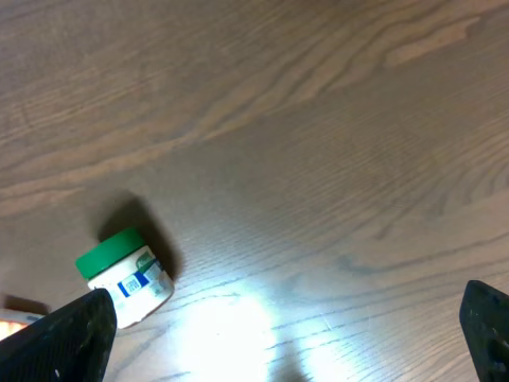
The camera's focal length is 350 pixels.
What is the distance that the fingertips are from the lid, in millimeters?
approx 292 mm
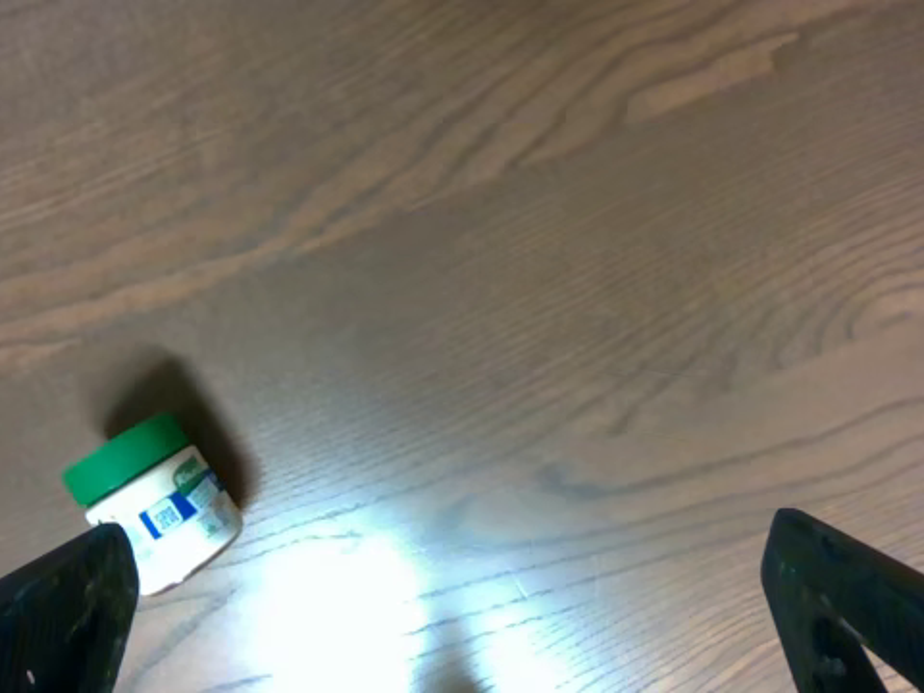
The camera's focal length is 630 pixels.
What is the distance that the fingertips are from the green lid, in millimeters?
approx 290 mm
